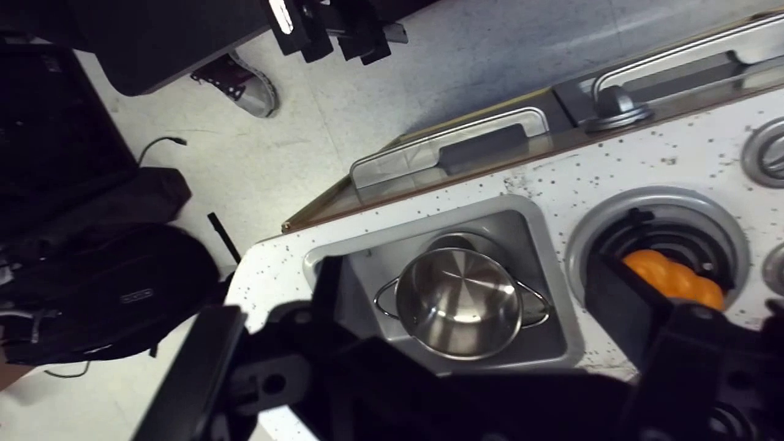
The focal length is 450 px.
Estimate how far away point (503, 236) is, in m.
0.488
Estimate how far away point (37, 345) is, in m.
0.961
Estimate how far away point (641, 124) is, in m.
0.368
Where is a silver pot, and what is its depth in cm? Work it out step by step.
Location: (458, 294)
Edge pixels: (419, 255), (502, 349)
Span in the image = sqrt((502 - 419)**2 + (349 - 255)**2) = 125 px
Actual span ~ 12.9 cm
Depth = focal length * actual span / span in the image = 450 * 12.9 / 125 = 46.4 cm
